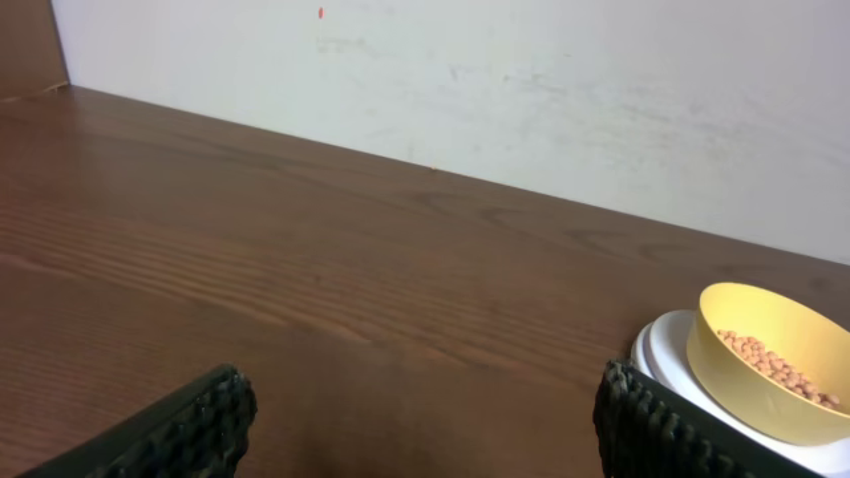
Which of these is nearer to the robot's fingertips: the bowl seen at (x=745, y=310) or the white scale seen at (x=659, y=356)? Answer in a sentence.
Answer:
Among the bowl and the white scale, the end effector's fingertips are closer to the white scale.
